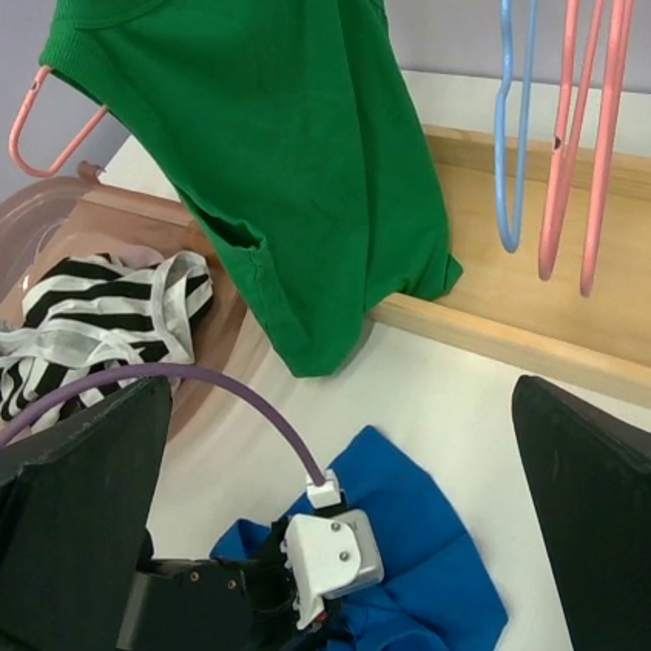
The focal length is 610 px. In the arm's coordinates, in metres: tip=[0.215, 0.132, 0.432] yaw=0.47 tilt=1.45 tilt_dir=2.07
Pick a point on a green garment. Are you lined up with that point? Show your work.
Green garment: at (239, 51)
Where the gripper would land if it went straight down: (494, 600)
Offset right in the picture: about -0.103 m
Offset up in the picture: about 0.318 m
Picture right, in the arm's axes = (cos(yaw), sin(yaw)) = (cos(0.47), sin(0.47)) = (0.892, 0.453)
Picture up, in the arm's axes = (-sin(yaw), cos(yaw)) = (-0.453, 0.892)
Move = offset right * picture right + offset up * picture up = -0.103 * (0.892, 0.453) + 0.318 * (-0.453, 0.892) = (-0.236, 0.237) m
New position = tip + move = (0.215, 0.132) + (-0.236, 0.237) = (-0.021, 0.369) m
Length of the move = sqrt((-0.236)^2 + 0.237^2) = 0.334 m
Lined up (within 0.02 m)? 0.334 >= 0.02, so no
